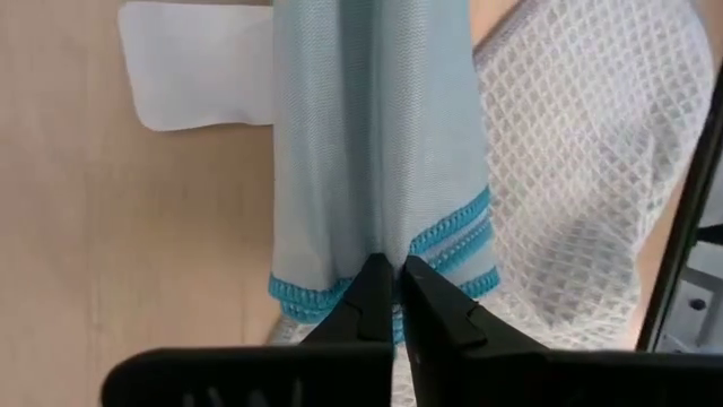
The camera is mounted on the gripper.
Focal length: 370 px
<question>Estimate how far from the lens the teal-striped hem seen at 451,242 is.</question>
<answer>4.7 in, roughly.</answer>
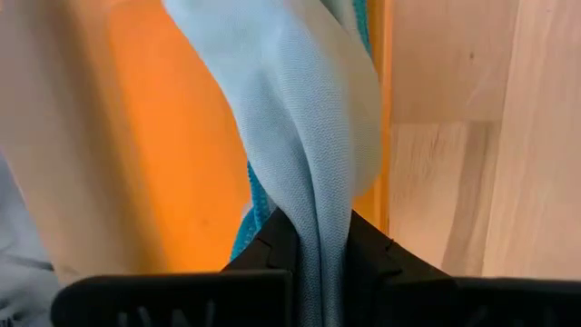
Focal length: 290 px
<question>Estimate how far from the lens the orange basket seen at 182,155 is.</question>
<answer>7.3 in, roughly.</answer>
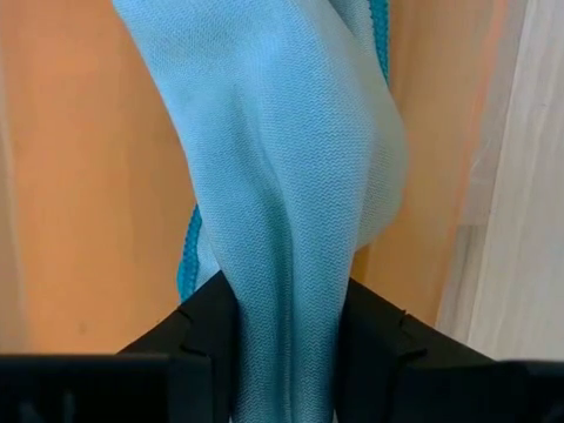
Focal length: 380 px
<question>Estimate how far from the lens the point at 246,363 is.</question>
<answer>3.1 in, roughly.</answer>
